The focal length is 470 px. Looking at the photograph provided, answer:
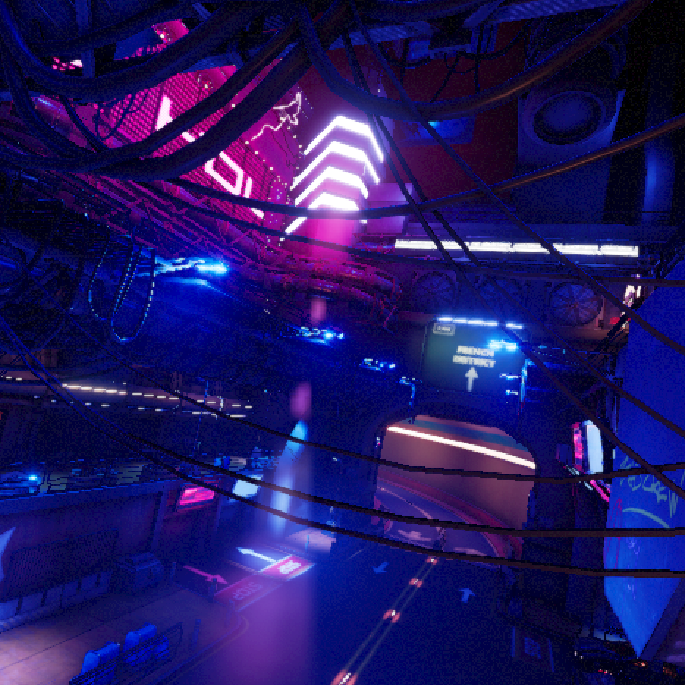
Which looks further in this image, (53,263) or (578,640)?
(578,640)

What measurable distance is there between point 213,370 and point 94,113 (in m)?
13.1

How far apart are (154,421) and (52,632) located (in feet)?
51.9

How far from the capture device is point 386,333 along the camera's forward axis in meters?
39.0

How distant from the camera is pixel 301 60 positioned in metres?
3.83

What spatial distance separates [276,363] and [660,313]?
15.4 meters

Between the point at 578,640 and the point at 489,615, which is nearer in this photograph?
the point at 578,640

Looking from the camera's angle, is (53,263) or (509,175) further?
(509,175)

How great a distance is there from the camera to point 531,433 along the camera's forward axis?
3461 centimetres

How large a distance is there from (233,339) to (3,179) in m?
11.9

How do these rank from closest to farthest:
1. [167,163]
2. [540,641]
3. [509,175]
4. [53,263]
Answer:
[167,163]
[53,263]
[540,641]
[509,175]

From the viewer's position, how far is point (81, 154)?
453cm

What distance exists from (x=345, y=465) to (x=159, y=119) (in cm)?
2814

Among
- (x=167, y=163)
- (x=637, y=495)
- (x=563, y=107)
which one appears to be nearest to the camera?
(x=167, y=163)

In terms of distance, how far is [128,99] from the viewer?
23.9 meters

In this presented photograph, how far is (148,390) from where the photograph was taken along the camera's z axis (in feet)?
94.3

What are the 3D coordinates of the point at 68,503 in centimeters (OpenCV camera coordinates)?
(-1116, 655, 1817)

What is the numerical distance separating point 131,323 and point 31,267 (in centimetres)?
646

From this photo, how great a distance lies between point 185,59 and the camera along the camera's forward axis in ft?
13.4

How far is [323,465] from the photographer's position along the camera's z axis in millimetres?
39012

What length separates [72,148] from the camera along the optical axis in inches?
181

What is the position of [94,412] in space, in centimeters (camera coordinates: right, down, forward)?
(-203, 57, 367)

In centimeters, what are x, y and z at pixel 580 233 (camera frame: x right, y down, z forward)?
(1889, -868, 3933)
